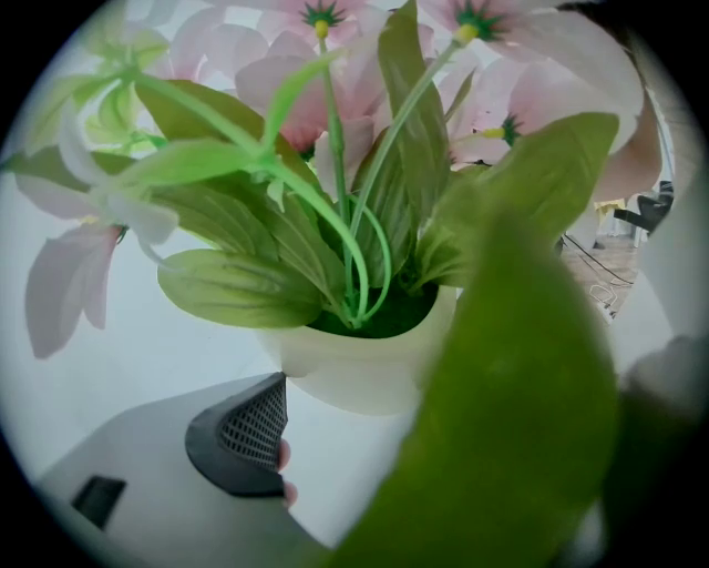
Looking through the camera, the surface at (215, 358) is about 29.5 cm away.
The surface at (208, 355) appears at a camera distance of 29.1 cm.
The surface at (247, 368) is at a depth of 27.0 cm.
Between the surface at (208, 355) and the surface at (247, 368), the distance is 12.7 cm.
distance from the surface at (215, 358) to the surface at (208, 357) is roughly 1.7 cm
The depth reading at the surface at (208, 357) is 29.0 cm.
